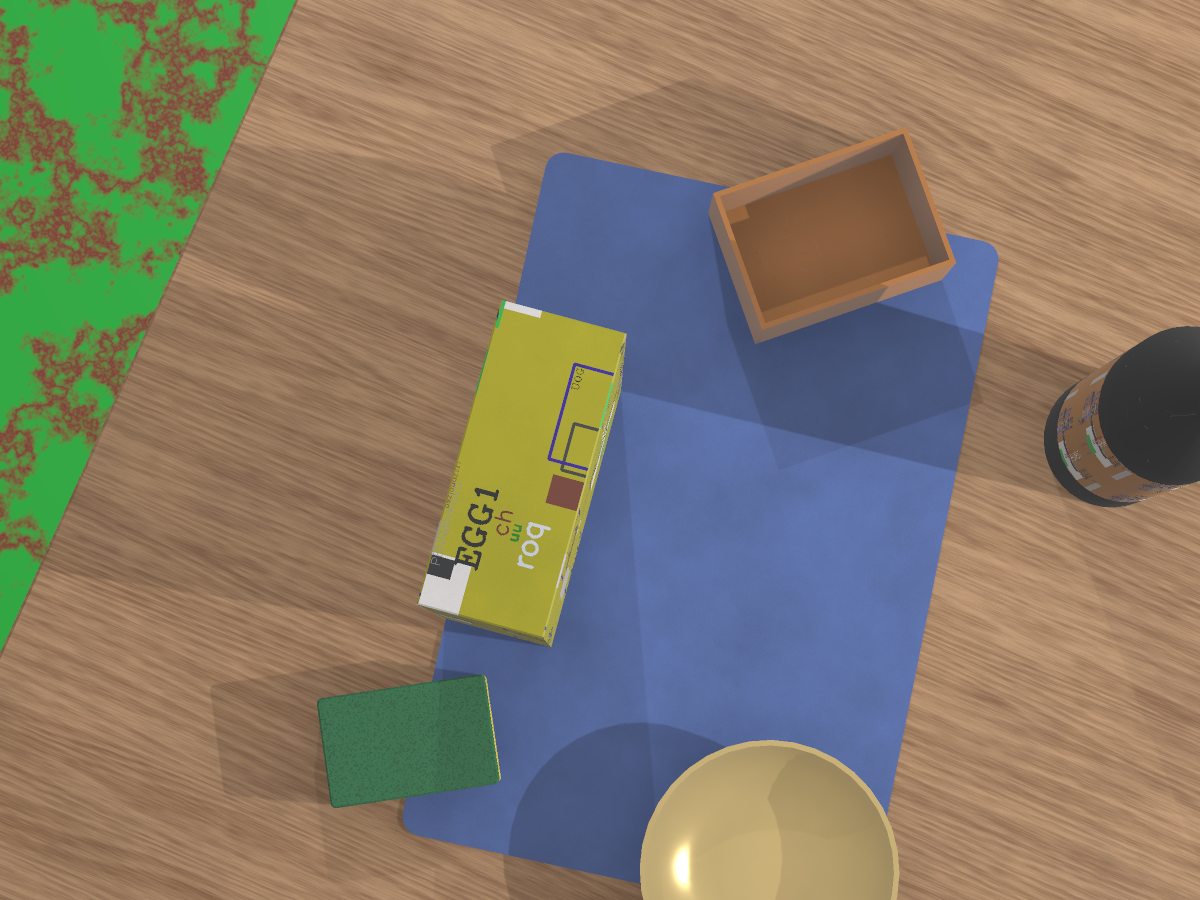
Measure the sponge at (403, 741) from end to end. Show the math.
Real span ≈ 9.4 cm
Edge pixels: (324, 753), (493, 728)
Span in the image = √((493 − 324)² + (753 − 728)²) = 171 px
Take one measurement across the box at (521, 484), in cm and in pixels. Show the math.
Real span ≈ 15.3 cm
Edge pixels: (483, 628), (567, 318)
Span in the image = √((567 − 483)² + (628 − 318)²) = 321 px
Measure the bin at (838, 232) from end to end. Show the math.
Real span ≈ 11.9 cm
Edge pixels: (729, 270), (932, 200)
Span in the image = √((932 − 729)² + (270 − 200)²) = 215 px
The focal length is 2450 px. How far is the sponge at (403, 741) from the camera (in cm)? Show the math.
Depth = focal length × real span ÷ span in the image = 2450 × 9.4 ÷ 171 = 134.7 cm
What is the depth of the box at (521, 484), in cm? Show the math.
Depth = focal length × real span ÷ span in the image = 2450 × 15.3 ÷ 321 = 116.8 cm
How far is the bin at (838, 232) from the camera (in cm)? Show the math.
Depth = focal length × real span ÷ span in the image = 2450 × 11.9 ÷ 215 = 135.6 cm
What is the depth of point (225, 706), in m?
1.38
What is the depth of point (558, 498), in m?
1.16
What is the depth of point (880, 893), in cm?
134.1
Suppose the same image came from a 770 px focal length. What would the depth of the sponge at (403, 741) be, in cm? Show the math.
Depth = focal length × real span ÷ span in the image = 770 × 9.4 ÷ 171 = 42.3 cm
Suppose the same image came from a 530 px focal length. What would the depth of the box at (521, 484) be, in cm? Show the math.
Depth = focal length × real span ÷ span in the image = 530 × 15.3 ÷ 321 = 25.3 cm
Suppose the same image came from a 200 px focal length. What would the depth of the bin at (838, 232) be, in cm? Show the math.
Depth = focal length × real span ÷ span in the image = 200 × 11.9 ÷ 215 = 11.1 cm
